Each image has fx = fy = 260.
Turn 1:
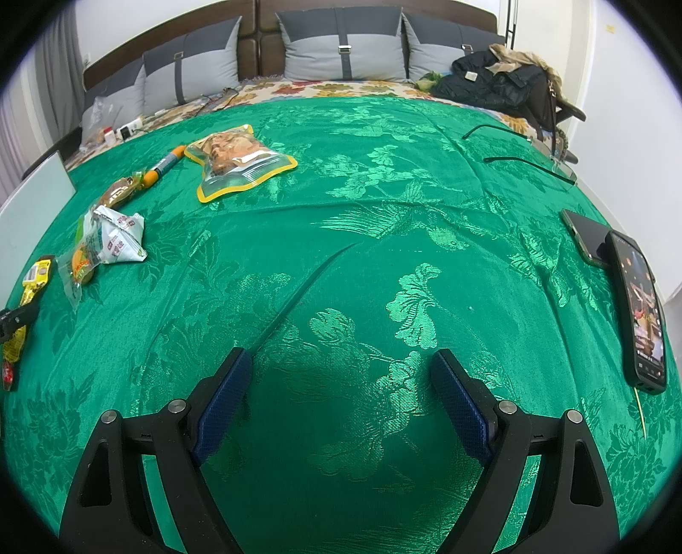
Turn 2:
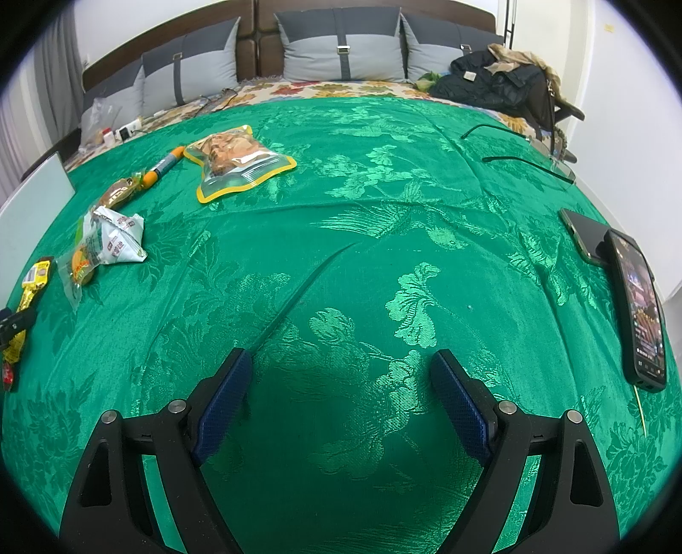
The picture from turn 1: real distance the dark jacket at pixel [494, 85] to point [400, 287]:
115.7 cm
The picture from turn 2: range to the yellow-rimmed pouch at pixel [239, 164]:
21.3 cm
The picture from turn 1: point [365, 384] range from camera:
11.1 cm
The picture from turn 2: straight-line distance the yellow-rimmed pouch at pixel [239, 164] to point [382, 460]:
24.5 cm
